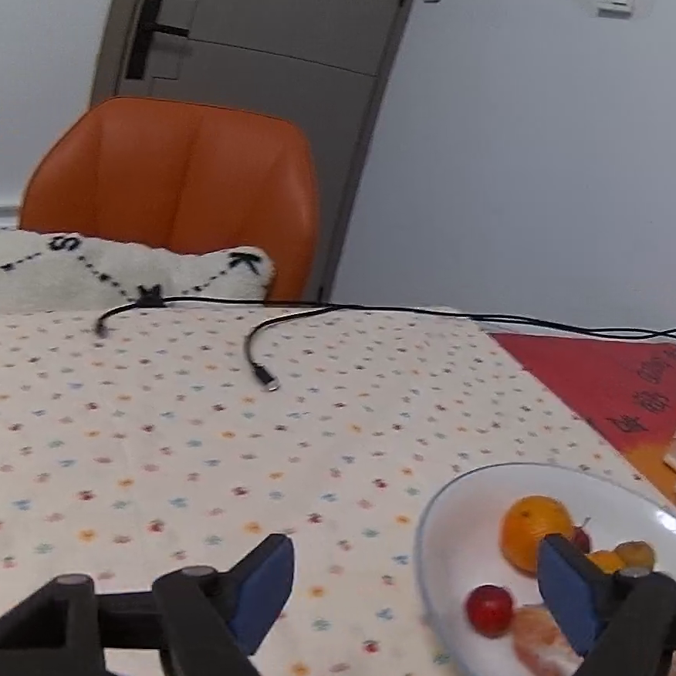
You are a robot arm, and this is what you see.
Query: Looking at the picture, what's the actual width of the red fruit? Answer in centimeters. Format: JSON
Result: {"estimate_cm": 2.4}
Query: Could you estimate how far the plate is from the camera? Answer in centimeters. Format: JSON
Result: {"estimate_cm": 30.9}
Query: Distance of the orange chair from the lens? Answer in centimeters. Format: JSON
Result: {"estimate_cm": 80.4}
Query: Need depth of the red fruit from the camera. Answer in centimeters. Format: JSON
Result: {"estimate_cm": 26.2}
